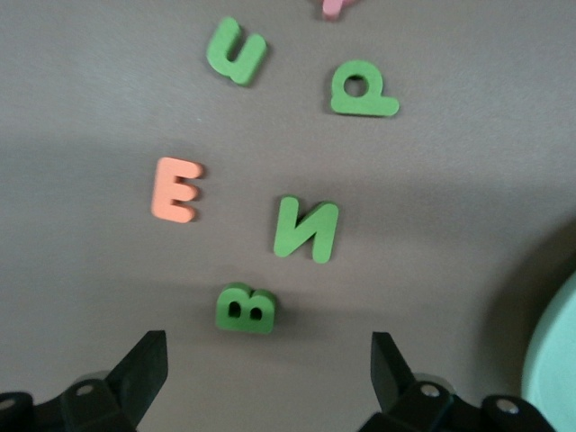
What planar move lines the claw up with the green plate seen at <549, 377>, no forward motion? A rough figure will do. Go 15cm right and 3cm down.
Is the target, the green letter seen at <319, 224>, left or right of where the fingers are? The answer is right.
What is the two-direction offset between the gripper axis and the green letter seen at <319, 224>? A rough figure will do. It's 2cm right and 6cm up in the gripper's frame.
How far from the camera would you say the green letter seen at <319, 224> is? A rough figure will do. 18cm, roughly.
